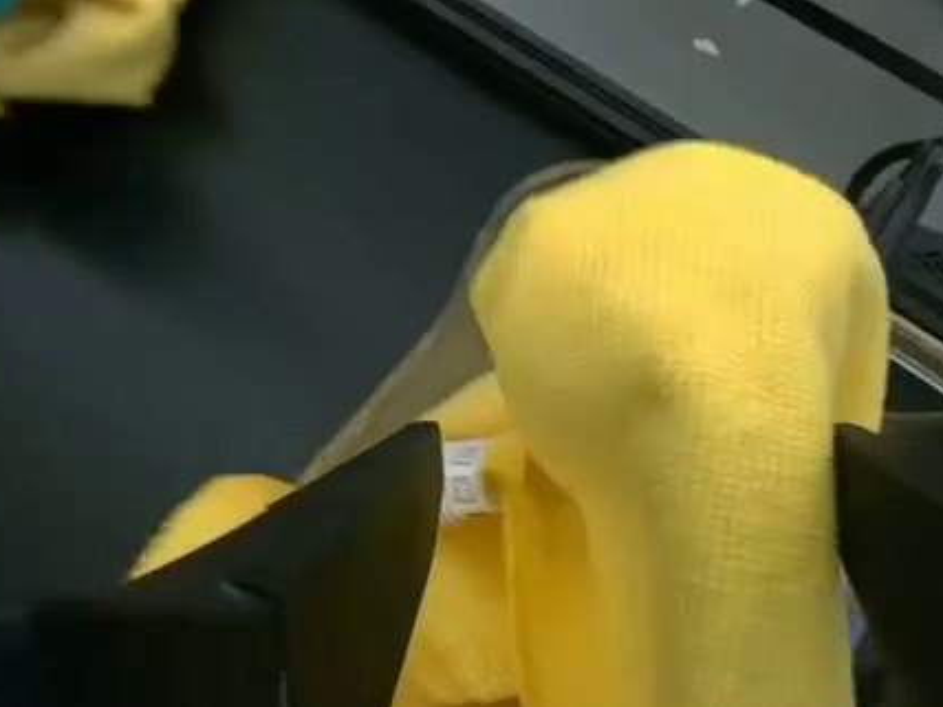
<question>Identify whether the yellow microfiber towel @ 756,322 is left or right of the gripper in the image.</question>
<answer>right</answer>
